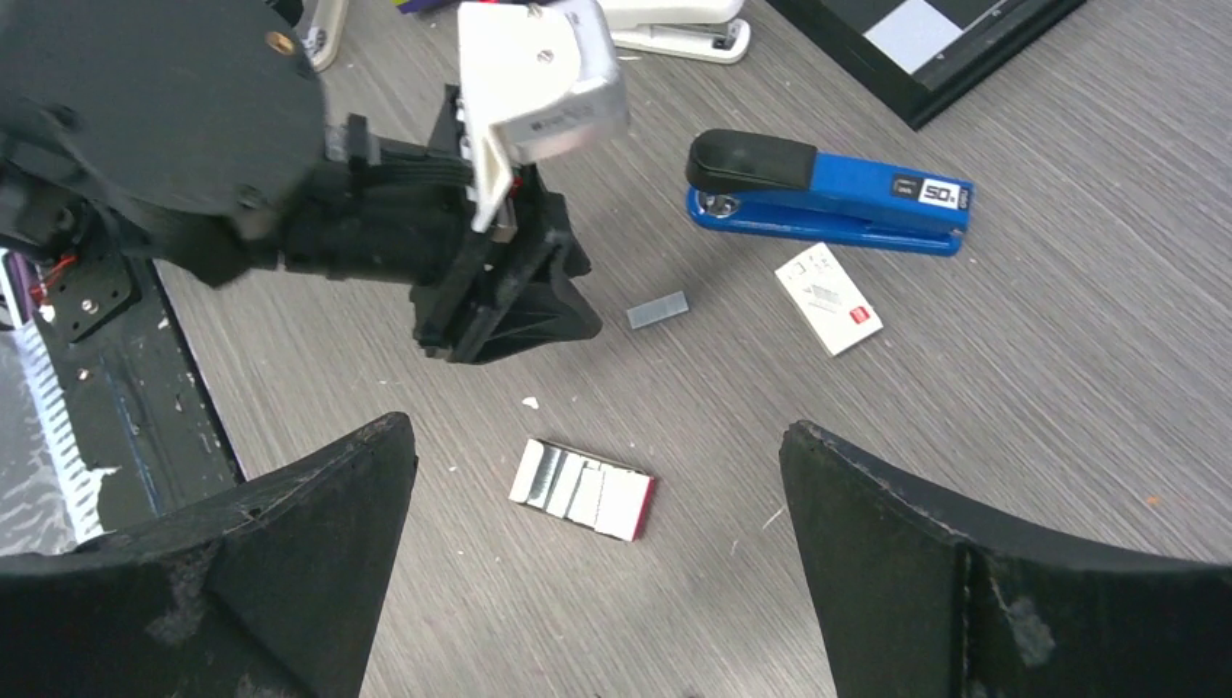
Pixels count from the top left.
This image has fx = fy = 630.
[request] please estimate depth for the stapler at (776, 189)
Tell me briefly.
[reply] 32.1 cm, roughly.
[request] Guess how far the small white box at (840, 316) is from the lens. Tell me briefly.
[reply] 32.9 cm from the camera.
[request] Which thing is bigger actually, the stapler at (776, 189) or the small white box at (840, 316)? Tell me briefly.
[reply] The stapler is physically larger.
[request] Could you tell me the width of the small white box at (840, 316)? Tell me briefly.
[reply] I'd say 3.1 cm.
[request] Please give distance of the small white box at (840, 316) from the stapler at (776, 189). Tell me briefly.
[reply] ~7.4 cm
